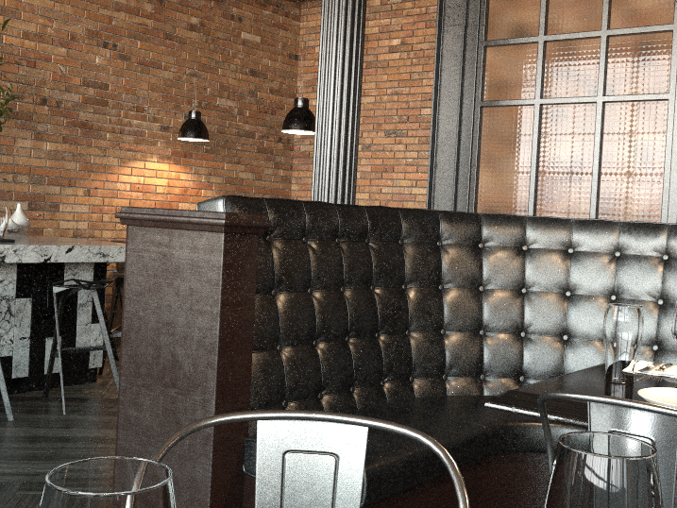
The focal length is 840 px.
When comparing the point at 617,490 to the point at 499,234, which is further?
the point at 499,234

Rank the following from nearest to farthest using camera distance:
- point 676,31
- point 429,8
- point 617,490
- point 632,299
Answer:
1. point 617,490
2. point 632,299
3. point 676,31
4. point 429,8

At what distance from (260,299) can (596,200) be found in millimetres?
1894

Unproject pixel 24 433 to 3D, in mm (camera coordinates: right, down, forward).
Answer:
(-1550, 887, 4215)

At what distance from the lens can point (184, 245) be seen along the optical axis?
2.45m

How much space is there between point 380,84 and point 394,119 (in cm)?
42

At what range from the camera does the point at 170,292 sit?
2.49m

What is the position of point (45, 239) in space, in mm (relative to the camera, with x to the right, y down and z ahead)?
(-1940, -99, 5631)

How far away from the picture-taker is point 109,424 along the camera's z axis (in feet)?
14.7

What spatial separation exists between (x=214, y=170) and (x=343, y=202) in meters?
5.01

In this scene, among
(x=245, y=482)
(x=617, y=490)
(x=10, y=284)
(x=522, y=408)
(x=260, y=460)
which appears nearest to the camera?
(x=617, y=490)

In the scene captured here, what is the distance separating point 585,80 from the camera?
3.83 meters

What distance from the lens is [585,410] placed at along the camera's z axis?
1.92 m

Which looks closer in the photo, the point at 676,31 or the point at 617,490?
the point at 617,490

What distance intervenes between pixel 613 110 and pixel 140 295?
2331 mm

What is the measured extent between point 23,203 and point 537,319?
495 centimetres

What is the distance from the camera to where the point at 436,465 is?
248 cm

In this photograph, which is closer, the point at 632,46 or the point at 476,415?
the point at 476,415

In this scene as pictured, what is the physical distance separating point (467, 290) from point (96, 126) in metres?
4.99

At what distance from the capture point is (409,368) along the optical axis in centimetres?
314

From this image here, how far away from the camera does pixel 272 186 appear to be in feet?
30.1

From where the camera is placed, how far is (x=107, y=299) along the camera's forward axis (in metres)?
7.60

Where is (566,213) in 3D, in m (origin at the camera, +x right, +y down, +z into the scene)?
(1.07, -0.19, 3.90)
